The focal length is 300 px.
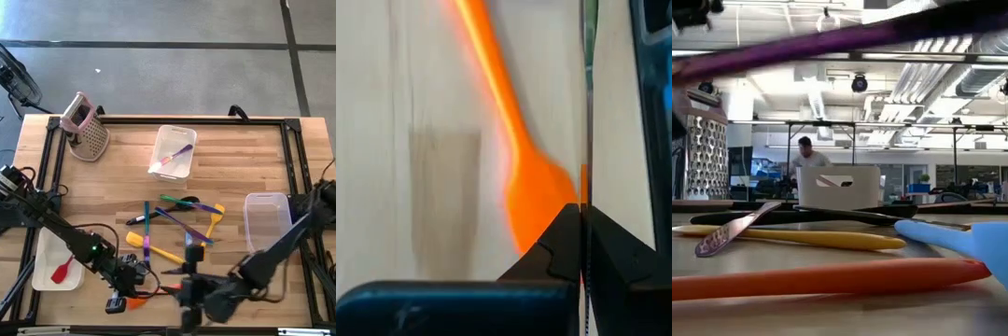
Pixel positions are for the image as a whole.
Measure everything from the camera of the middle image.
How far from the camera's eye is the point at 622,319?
5.8 centimetres

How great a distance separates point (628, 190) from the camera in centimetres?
17.6

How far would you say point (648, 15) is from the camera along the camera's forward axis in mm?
167

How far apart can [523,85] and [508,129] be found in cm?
2.8

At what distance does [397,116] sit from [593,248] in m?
0.102

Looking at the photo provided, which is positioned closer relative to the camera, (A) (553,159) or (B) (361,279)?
(B) (361,279)

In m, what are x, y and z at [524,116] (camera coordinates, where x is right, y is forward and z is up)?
(0.011, 0.159, 0.027)

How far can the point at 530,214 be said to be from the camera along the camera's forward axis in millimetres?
147

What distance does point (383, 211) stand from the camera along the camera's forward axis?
133 mm

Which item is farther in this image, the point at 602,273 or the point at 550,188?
the point at 550,188

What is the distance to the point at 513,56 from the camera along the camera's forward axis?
16.1cm

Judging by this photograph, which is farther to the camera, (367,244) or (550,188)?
(550,188)

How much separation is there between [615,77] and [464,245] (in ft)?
0.439

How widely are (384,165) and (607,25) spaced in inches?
6.11

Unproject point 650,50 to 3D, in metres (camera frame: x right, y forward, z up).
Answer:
(0.093, 0.180, 0.075)

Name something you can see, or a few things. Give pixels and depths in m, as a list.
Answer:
- orange spatula (538, 191): 0.150 m
- thin strip (587, 178): 0.167 m

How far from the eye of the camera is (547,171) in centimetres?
15.4

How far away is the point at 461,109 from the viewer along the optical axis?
0.149 m
